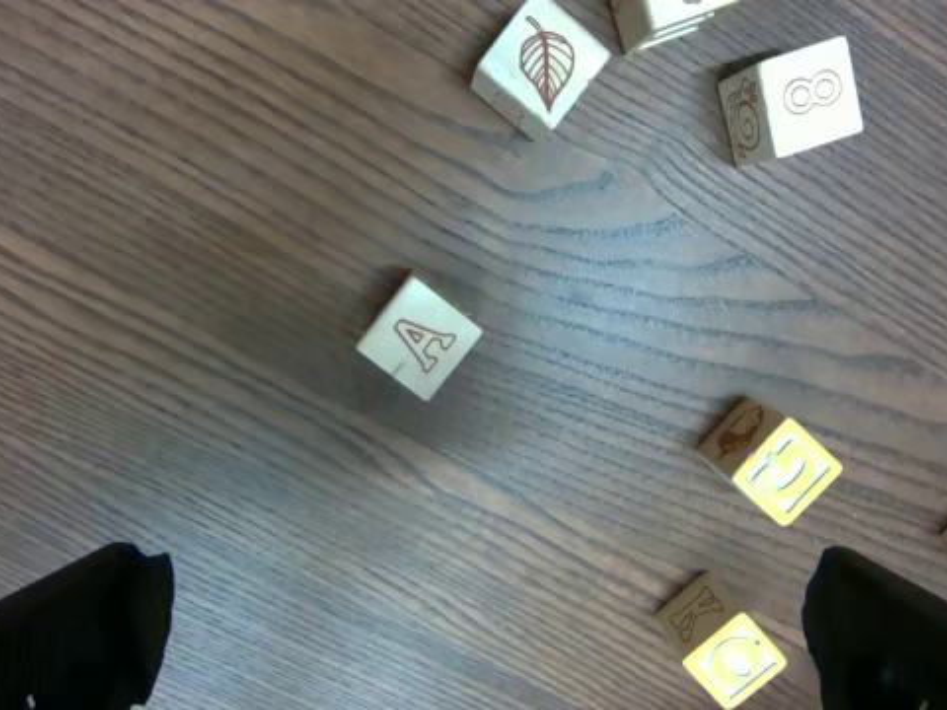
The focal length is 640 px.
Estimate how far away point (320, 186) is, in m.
0.226
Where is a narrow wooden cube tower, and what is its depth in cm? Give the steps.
Pixel: (727, 651)
Edges: (686, 669), (748, 616)
Apparent size = √((748 - 686)² + (669 - 616)²) = 82 px
Physical size ≈ 3.0 cm
Distance from the camera = focal length × physical size / apparent size = 640 × 3.0 / 82 = 23.4 cm
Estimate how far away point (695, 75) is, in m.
0.226
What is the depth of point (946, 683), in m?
0.066
